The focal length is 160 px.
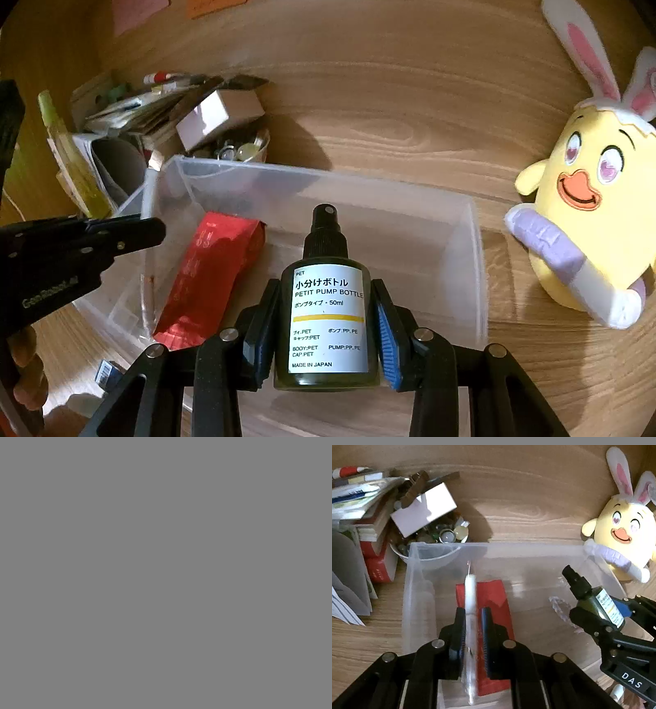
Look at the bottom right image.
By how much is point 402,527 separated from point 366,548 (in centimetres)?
4.9

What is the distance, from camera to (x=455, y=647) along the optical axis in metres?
0.076

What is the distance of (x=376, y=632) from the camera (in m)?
0.150

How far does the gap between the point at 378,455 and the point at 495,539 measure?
0.253 m

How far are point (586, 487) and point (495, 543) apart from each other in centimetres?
25.5

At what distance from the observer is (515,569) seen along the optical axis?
21.1cm

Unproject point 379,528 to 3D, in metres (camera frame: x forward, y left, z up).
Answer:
(0.134, 0.118, 0.051)

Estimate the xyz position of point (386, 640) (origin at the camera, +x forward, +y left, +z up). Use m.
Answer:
(0.149, 0.122, -0.075)

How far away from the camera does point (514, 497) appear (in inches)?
9.88

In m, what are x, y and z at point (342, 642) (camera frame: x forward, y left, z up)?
(0.124, 0.183, -0.086)

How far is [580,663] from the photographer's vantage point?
0.576ft

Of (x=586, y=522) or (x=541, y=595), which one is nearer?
(x=541, y=595)

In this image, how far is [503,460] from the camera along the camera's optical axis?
0.196 meters

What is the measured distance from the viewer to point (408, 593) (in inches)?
4.40

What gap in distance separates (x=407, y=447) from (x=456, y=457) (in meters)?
0.072

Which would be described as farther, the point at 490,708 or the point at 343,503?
the point at 490,708

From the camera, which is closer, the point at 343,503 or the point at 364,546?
the point at 343,503

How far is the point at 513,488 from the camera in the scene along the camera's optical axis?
238mm

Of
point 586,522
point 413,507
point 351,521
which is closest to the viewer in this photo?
point 351,521

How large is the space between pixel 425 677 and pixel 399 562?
0.216 meters

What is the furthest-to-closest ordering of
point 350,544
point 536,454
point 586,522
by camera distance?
point 586,522 → point 536,454 → point 350,544

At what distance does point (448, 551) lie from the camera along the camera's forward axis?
0.535 ft

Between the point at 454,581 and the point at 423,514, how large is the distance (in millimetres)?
91
